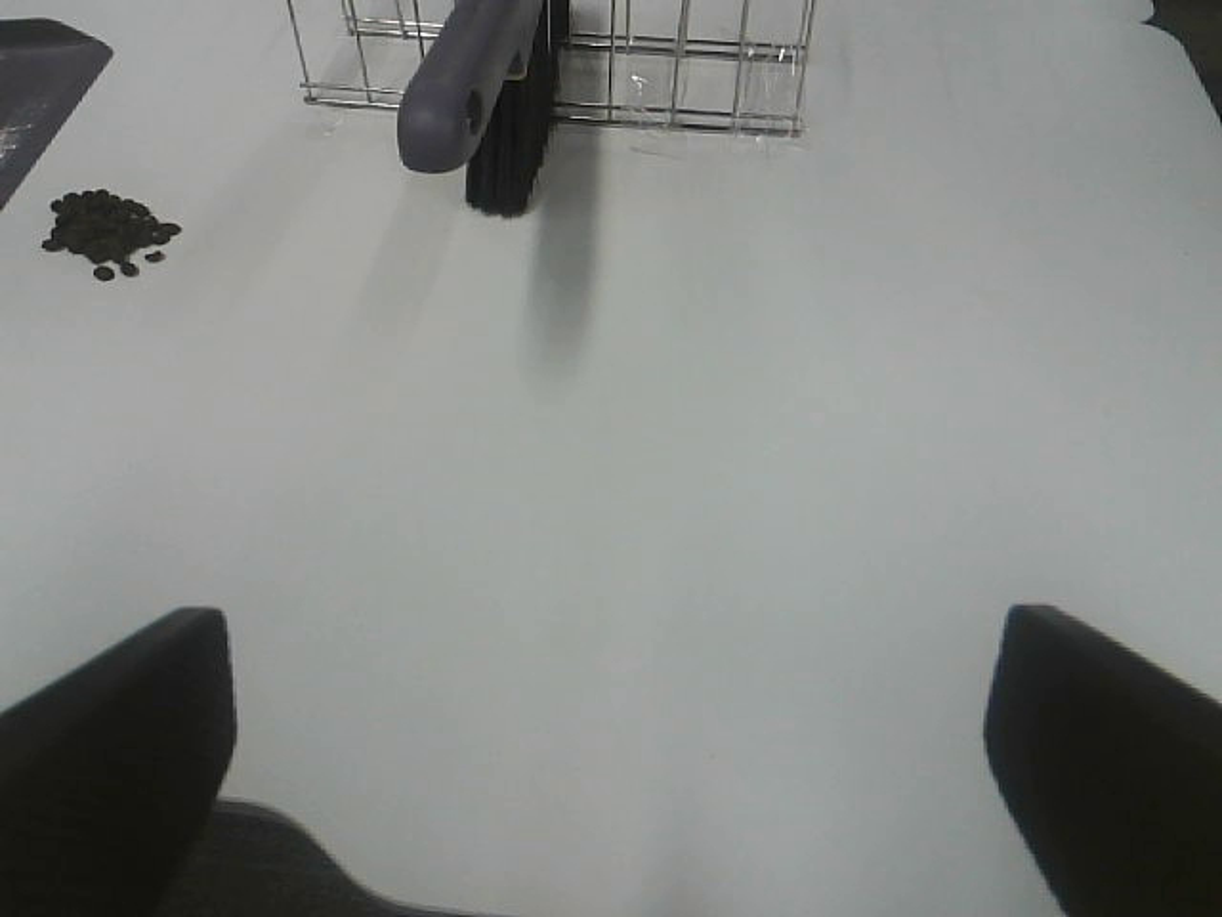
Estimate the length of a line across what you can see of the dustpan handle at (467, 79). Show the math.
Actual span ~ 3.0 cm
Opposite edges: (425, 55), (496, 96)
Span in the image = sqrt((496 - 425)**2 + (96 - 55)**2) = 82 px
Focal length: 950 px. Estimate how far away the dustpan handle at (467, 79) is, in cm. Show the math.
Depth = focal length * actual span / span in the image = 950 * 3.0 / 82 = 34.8 cm
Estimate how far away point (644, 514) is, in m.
0.406
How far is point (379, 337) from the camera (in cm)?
46.9
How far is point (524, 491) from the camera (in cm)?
41.3
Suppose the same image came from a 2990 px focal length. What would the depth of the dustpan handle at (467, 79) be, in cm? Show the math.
Depth = focal length * actual span / span in the image = 2990 * 3.0 / 82 = 109.4 cm
